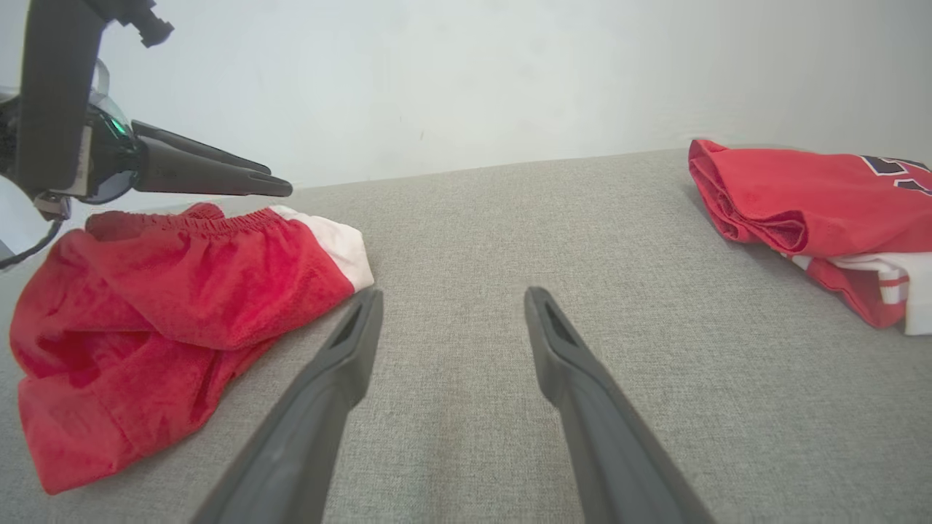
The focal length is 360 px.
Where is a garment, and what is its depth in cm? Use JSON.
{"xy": [163, 297], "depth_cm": 17.3}
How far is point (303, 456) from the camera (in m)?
0.06
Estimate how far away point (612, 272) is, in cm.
22.9
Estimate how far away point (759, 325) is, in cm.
18.5
